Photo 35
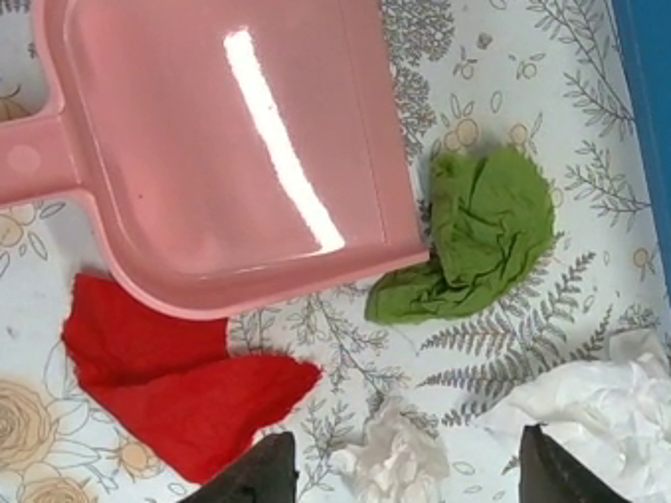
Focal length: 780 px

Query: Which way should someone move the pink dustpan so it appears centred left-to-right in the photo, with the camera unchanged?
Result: Right
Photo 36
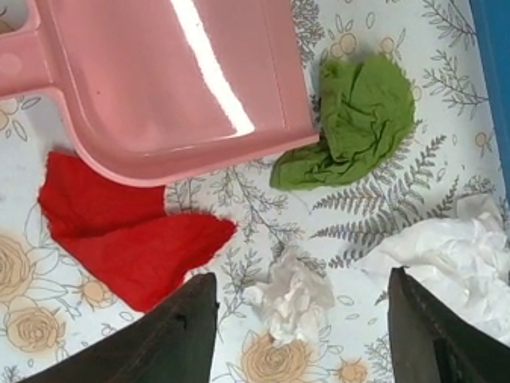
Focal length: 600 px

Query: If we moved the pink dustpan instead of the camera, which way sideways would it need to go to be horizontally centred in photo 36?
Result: Right
